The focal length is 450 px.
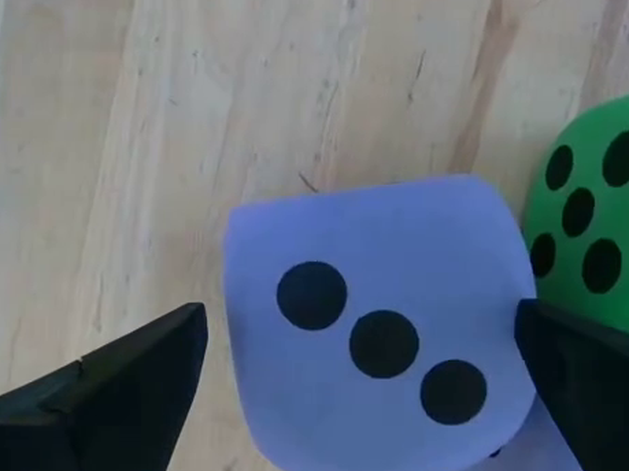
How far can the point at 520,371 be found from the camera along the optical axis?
0.358 feet

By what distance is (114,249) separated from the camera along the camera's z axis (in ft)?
0.60

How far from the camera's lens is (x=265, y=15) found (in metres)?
0.18

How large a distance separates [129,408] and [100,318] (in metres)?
0.13

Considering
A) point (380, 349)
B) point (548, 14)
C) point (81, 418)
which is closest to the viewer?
point (81, 418)

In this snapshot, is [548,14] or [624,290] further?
[548,14]

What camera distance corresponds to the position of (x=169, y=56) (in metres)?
0.18

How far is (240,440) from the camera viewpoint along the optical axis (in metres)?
0.19

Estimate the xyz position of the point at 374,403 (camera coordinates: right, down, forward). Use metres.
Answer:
(0.015, 0.042, 0.110)

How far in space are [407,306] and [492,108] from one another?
0.11m

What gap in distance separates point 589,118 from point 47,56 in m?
0.21

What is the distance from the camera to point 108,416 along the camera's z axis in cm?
6.8

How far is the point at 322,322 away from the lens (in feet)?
0.36

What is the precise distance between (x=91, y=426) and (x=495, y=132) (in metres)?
0.17

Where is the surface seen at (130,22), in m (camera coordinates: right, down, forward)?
(-0.073, -0.084, 0.176)

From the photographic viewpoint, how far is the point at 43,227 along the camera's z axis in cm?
18.2

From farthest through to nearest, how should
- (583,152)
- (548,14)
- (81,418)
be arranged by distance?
1. (548,14)
2. (583,152)
3. (81,418)

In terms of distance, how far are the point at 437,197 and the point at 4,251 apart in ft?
0.57

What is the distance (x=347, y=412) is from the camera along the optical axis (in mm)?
110

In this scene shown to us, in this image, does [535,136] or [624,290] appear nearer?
[624,290]

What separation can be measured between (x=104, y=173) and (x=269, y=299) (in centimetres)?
11.1

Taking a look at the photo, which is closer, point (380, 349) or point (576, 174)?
point (380, 349)

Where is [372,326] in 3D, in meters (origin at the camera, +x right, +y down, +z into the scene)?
(0.014, 0.022, 0.109)
